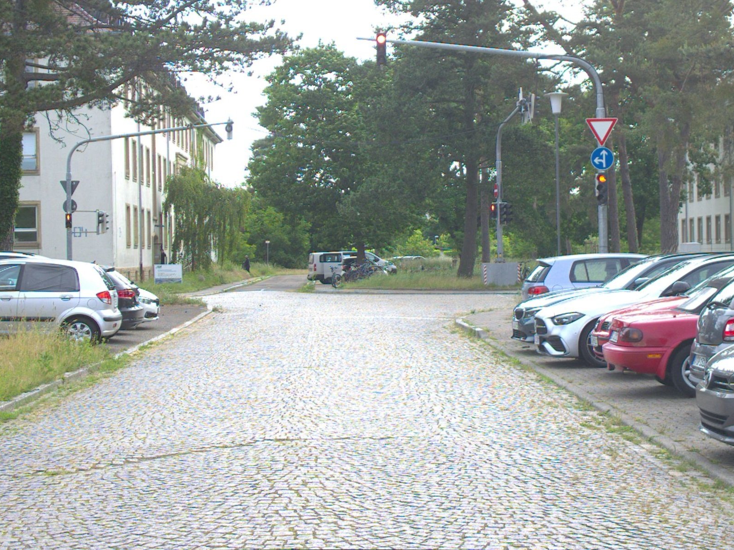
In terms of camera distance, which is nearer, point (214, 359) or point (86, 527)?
point (86, 527)

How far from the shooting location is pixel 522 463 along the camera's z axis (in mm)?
11483

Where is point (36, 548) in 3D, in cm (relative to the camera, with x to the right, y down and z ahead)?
(-175, 144, 829)

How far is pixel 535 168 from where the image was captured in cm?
6573

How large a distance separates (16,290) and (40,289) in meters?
1.01

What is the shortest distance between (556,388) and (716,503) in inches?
332

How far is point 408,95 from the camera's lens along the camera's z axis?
67397 mm

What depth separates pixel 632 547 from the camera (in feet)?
27.0

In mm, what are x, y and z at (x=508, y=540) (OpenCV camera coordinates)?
(753, 1411, 8416)

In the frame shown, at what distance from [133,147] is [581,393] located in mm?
60856

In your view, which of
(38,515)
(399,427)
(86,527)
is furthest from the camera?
(399,427)

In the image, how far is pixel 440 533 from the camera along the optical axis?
8.55m

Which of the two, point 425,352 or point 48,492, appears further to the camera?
point 425,352

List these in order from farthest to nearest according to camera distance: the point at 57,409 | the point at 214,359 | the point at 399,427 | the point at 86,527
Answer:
the point at 214,359 > the point at 57,409 > the point at 399,427 > the point at 86,527

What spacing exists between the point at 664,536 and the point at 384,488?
210 cm

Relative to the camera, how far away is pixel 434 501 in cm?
966

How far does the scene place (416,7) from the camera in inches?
2663

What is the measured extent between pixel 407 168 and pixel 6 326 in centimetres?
4458

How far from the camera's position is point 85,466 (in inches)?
459

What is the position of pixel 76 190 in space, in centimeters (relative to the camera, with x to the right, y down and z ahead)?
(-1376, -396, 7421)

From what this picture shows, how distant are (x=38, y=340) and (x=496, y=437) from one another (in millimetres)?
10708

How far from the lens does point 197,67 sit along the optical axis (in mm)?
43081
